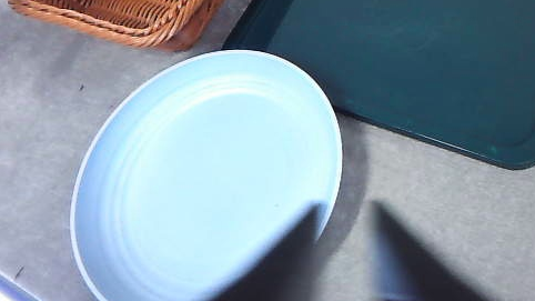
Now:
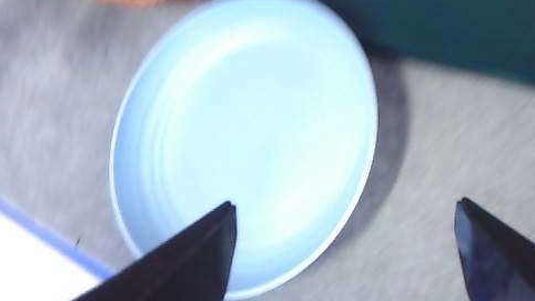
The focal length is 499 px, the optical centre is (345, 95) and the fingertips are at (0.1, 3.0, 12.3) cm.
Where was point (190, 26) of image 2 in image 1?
[173, 74]
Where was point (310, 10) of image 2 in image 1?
[289, 71]
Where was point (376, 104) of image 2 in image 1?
[341, 158]
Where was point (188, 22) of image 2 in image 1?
[171, 72]
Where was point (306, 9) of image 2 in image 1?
[286, 69]
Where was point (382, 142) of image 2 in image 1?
[342, 194]
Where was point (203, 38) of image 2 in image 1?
[184, 87]
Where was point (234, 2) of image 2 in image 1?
[219, 57]
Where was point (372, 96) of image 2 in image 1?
[338, 149]
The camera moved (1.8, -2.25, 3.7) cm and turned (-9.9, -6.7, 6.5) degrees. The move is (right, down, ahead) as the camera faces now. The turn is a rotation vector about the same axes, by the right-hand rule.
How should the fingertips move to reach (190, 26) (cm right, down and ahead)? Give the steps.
Match in image 1: (173, 74)
Lens distortion: small
Corrected for the turn = (173, 74) rotated by (9.9, 6.7, -6.5) degrees = (227, 5)
Shift in x = 227 - 190 = 37 px
Pixels from centre = 227 - 345 = -118 px
Depth = (focal length * move right - pixels from centre * move ahead) / shift = (499 * 1.8 - (-118) * 3.7) / 37 = (898.2 - (-436.6)) / 37 = 1334.8 / 37 = 36.1 cm
Right of the camera = (x - centre x) * depth / focal length = (190 - 345) * 36.1 / 499 = -11.2 cm
Down from the camera = (y - centre y) * depth / focal length = (26 - 95) * 36.1 / 499 = -5.0 cm
Offset = (right, down, depth) - fingertips = (-11.2, -5.0, 36.1) - (0.1, 3.0, 12.3) = (-11.3, -8.0, 23.8) cm
Would closing now pinch that exact spot? no
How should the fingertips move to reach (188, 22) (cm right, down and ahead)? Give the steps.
Match in image 1: (171, 72)
Lens distortion: small
Corrected for the turn = (171, 72) rotated by (9.9, 6.7, -6.5) degrees = (225, 3)
Shift in x = 225 - 188 = 37 px
Pixels from centre = 225 - 345 = -120 px
Depth = (focal length * move right - pixels from centre * move ahead) / shift = (499 * 1.8 - (-120) * 3.7) / 37 = (898.2 - (-444)) / 37 = 1342.2 / 37 = 36.3 cm
Right of the camera = (x - centre x) * depth / focal length = (188 - 345) * 36.3 / 499 = -11.4 cm
Down from the camera = (y - centre y) * depth / focal length = (22 - 95) * 36.3 / 499 = -5.3 cm
Offset = (right, down, depth) - fingertips = (-11.4, -5.3, 36.3) - (0.1, 3.0, 12.3) = (-11.5, -8.3, 24.0) cm
Would closing now pinch that exact spot? no
